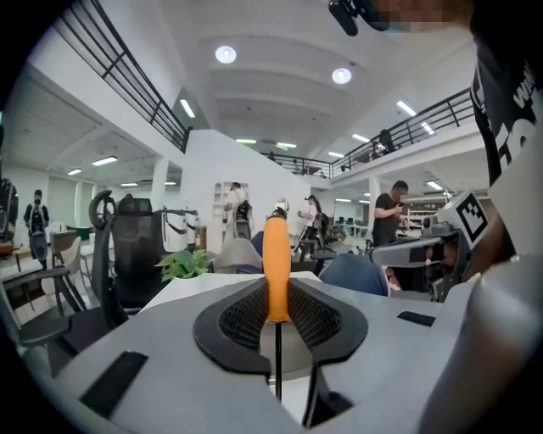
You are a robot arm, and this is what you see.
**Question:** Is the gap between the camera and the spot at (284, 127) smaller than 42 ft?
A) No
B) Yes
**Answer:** B)

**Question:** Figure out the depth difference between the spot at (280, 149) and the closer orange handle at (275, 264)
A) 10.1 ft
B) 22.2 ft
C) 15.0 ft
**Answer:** B)

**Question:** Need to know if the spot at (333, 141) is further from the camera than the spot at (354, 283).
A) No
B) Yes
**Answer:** B)

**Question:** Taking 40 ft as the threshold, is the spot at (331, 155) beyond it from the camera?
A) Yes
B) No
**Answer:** B)

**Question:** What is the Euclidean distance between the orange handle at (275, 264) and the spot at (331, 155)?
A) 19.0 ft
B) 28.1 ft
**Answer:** B)

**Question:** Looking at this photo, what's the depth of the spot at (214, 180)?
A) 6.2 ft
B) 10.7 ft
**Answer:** B)

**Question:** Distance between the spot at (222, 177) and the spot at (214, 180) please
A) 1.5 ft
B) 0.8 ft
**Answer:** B)

